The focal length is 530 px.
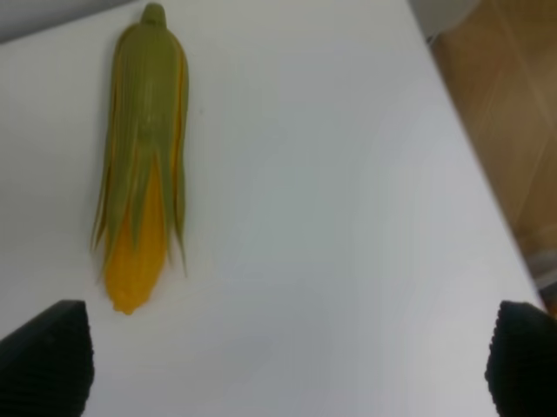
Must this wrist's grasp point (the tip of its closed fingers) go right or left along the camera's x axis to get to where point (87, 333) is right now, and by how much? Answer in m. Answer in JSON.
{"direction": "left", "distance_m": 0.044}

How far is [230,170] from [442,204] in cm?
15.0

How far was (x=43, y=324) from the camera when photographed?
0.10 meters

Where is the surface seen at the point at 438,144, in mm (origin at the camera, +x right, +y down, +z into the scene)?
(112, -46, 379)

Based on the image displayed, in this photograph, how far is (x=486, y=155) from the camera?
1190 millimetres

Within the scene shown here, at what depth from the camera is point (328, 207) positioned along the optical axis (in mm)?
365

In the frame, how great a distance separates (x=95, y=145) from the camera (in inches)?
14.05

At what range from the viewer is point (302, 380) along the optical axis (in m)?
0.35

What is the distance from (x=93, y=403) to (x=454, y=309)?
24.2 cm

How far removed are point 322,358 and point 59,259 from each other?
18.2cm

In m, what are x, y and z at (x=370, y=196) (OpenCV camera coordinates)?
(0.063, -0.009, 0.368)

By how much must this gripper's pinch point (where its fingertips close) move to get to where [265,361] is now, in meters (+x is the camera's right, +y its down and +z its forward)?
(-0.012, 0.070, 0.226)

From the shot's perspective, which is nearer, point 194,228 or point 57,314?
point 57,314

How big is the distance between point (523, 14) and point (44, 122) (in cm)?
120.9

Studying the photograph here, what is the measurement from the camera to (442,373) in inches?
13.98

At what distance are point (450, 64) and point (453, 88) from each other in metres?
0.06

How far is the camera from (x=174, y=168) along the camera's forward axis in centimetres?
33.3

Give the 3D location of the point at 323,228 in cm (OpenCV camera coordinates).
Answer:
(2.9, 1.4, 36.2)

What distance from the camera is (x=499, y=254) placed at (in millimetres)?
370

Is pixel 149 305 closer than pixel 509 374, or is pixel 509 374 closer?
pixel 509 374

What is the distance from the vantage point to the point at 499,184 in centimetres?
118.4

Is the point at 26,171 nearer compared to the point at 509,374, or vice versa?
the point at 509,374

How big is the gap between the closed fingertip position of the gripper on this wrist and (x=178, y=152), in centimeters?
23.4

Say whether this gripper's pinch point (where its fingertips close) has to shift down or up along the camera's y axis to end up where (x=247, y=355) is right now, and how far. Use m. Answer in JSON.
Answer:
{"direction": "down", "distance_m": 0.066}

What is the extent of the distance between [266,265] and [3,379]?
0.895ft
